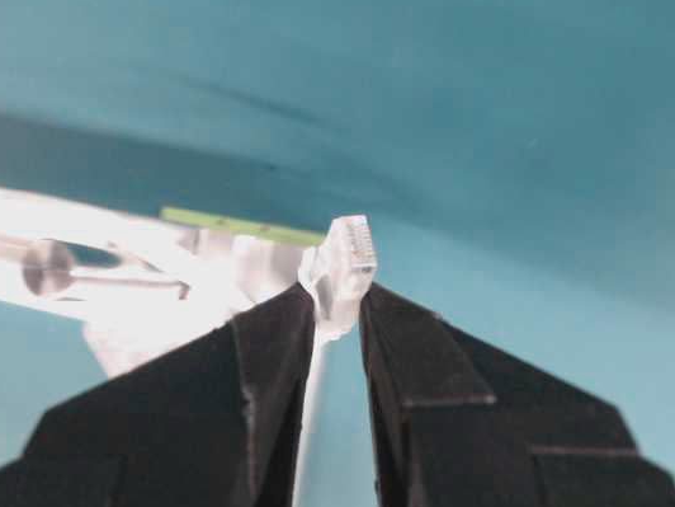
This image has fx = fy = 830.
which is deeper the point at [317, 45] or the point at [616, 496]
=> The point at [317, 45], by depth.
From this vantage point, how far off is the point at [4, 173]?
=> Around 25.5 cm.
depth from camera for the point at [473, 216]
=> 21.5 cm from the camera.
